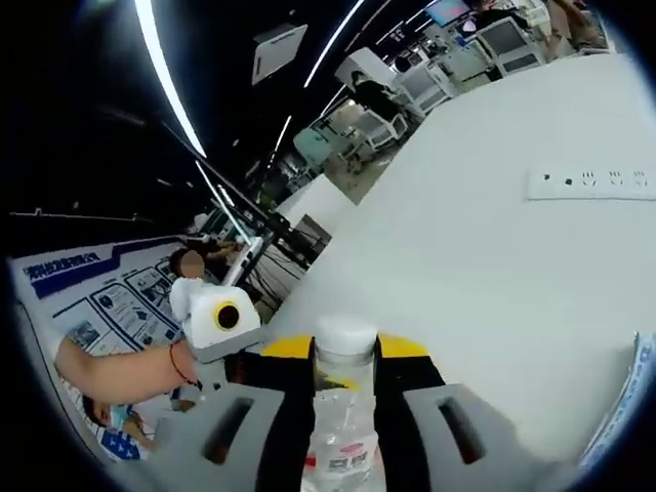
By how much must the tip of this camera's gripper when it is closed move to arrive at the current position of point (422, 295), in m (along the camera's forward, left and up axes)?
(0.099, -0.081, -0.010)

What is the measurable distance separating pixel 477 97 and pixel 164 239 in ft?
17.19

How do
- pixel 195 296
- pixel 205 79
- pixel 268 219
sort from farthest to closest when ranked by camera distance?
pixel 205 79, pixel 268 219, pixel 195 296

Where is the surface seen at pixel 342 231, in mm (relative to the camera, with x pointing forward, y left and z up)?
(553, -5, 18)

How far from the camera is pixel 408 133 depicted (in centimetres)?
282.6

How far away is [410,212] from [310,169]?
5129 millimetres

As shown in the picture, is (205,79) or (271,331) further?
(205,79)

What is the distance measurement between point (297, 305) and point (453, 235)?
34.5 cm

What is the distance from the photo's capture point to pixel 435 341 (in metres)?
0.17

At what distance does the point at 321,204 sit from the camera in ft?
6.33

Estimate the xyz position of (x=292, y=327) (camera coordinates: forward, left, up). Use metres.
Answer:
(0.399, 0.096, -0.179)

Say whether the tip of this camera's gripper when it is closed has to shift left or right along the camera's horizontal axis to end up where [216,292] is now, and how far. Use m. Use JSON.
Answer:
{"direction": "left", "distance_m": 0.117}

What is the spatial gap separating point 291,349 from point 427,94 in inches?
113.49

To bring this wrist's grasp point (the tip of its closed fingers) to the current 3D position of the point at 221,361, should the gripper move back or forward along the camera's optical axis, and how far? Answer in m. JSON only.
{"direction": "forward", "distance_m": 0.022}

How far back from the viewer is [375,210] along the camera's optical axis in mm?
488

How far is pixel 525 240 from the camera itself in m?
0.16

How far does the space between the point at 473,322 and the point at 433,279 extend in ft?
0.26

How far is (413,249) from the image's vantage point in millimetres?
294

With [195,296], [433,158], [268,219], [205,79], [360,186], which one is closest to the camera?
[195,296]

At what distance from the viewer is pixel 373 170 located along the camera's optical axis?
3656 millimetres

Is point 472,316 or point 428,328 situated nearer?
point 472,316

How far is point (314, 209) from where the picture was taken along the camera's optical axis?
74.84 inches

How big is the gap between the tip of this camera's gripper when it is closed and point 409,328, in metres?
0.11

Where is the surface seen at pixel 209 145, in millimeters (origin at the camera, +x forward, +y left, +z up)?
(3408, 2586, 1834)

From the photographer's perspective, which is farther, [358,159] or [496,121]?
[358,159]

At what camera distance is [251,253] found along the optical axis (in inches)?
17.64

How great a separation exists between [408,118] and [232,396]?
340.7 centimetres
